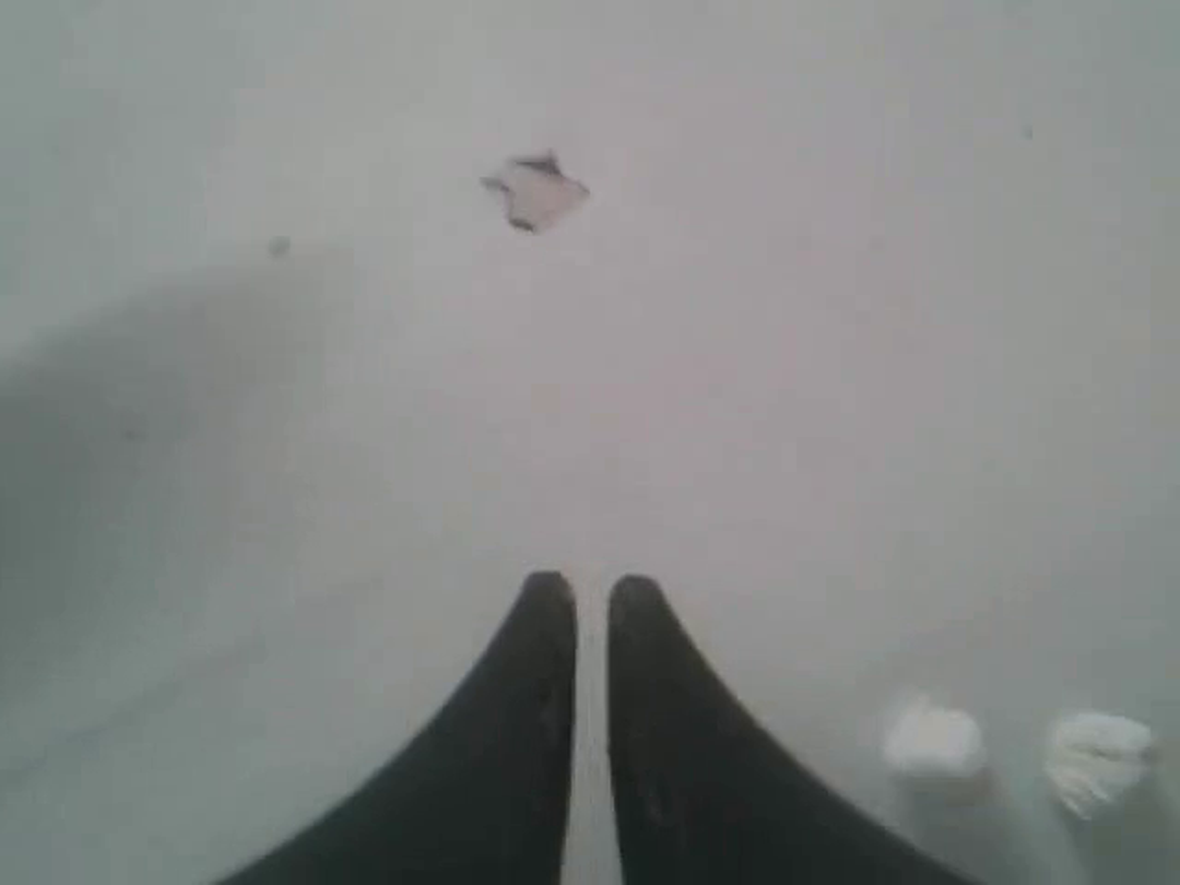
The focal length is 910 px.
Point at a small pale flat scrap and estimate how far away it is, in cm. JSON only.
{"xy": [537, 190], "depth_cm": 23.8}
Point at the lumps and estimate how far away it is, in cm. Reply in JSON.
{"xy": [935, 743], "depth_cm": 20.6}
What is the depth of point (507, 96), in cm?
24.5
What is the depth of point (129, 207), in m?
0.244
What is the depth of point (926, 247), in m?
0.228
